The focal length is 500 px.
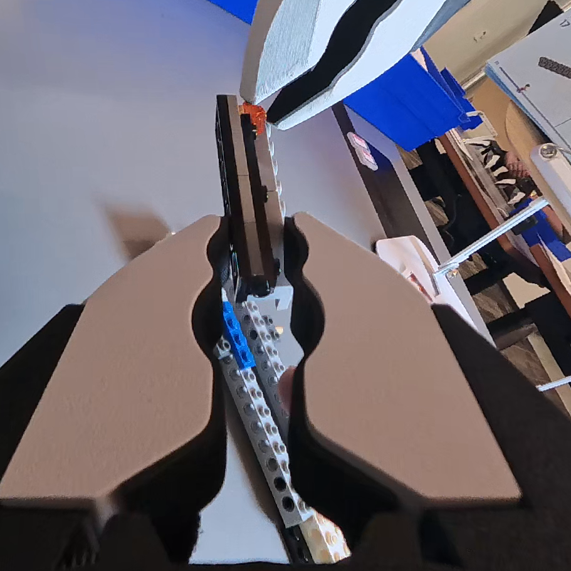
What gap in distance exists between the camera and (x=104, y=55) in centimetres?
28.4

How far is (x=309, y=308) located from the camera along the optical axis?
0.10 meters

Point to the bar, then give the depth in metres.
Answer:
(247, 192), 0.139 metres

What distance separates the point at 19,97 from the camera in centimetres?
21.6

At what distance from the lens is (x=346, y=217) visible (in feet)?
1.50

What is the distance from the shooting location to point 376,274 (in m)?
0.10

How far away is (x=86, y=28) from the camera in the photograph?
0.28 meters

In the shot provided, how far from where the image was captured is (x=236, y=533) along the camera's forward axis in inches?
7.75

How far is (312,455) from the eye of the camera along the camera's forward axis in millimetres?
73
